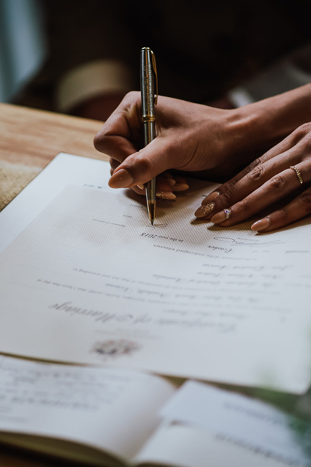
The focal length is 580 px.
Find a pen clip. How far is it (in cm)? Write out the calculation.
Pixel: (155, 74)
Edges: (151, 50), (156, 104)
Apparent size = sqrt((156 - 151)**2 + (104 - 50)**2) = 54 px
Real size ~ 4.1 cm
Depth = focal length * real size / apparent size = 580 * 4.1 / 54 = 44.0 cm
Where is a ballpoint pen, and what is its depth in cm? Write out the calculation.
Pixel: (149, 114)
Edges: (147, 47), (151, 225)
Apparent size = sqrt((151 - 147)**2 + (225 - 47)**2) = 178 px
Real size ~ 12.9 cm
Depth = focal length * real size / apparent size = 580 * 12.9 / 178 = 42.0 cm
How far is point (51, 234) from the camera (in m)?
0.389
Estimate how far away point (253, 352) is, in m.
0.310
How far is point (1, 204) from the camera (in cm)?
42.5
